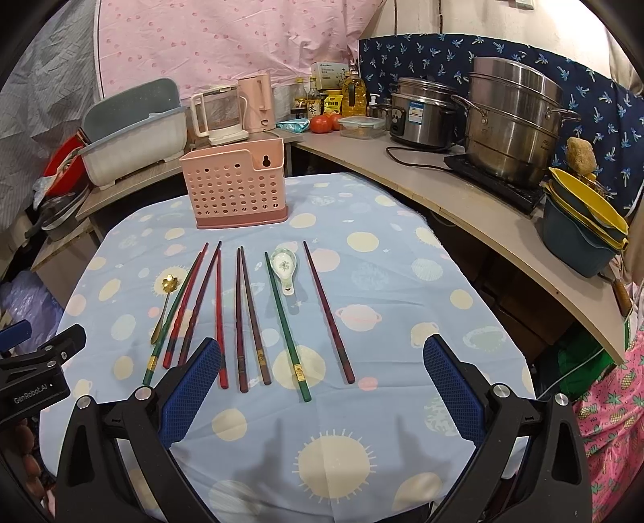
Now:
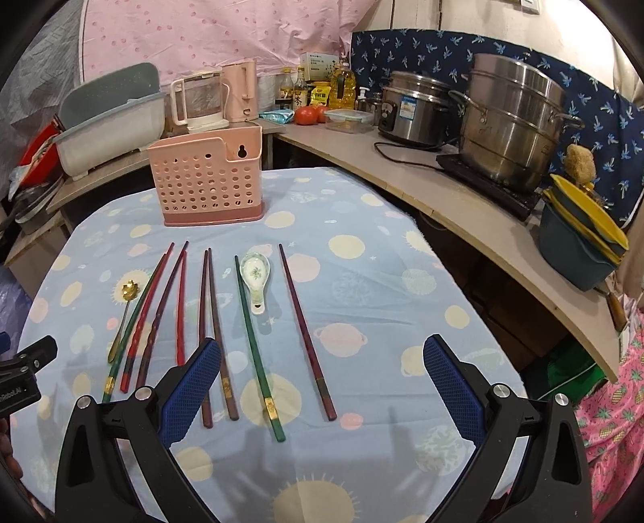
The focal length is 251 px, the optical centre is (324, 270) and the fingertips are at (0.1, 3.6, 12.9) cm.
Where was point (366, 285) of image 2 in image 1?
[380, 273]
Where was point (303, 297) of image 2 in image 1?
[326, 284]
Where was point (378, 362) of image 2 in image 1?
[391, 336]
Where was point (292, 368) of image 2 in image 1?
[317, 341]
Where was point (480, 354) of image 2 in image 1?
[484, 331]
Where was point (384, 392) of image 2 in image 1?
[396, 359]
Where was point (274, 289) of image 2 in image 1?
[300, 278]
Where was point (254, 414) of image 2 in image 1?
[285, 379]
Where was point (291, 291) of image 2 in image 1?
[315, 279]
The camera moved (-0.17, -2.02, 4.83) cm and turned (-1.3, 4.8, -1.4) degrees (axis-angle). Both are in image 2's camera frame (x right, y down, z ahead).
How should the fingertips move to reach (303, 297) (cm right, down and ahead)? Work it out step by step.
In image 1: (326, 284)
Lens distortion: small
With the camera's turn undone = (326, 284) rotated by (1.3, -4.8, 1.4) degrees = (305, 278)
Disparity in y = 278 - 297 = -19 px
Pixels from centre = 278 - 270 = 8 px
Depth = (focal length * move down - pixels from centre * move ahead) / disparity = (251 * (-2.02) - 8 * 4.83) / (-19) = (-507.02 - 38.64) / (-19) = -545.66 / (-19) = 28.7 cm
Right of the camera = (x - centre x) * depth / focal length = (303 - 324) * 28.7 / 251 = -2.4 cm
Down from the camera = (y - centre y) * depth / focal length = (297 - 270) * 28.7 / 251 = 3.1 cm
From the fingertips = (right, down, depth) - fingertips = (-2.4, 3.1, 28.7) - (0.1, 3.6, 12.9) = (-2.5, -0.5, 15.8) cm
Between the fingers? no
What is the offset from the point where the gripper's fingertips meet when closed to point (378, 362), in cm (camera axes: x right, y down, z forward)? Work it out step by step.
In image 1: (391, 336)
Lens distortion: too large to triangulate
Estimated depth ~ 23.0 cm
Right of the camera ~ 5.3 cm
Down from the camera ~ 9.0 cm
From the fingertips = (right, down, depth) - fingertips = (5.3, 9.0, 23.0) - (0.1, 3.6, 12.9) = (5.2, 5.4, 10.1) cm
Between the fingers? no
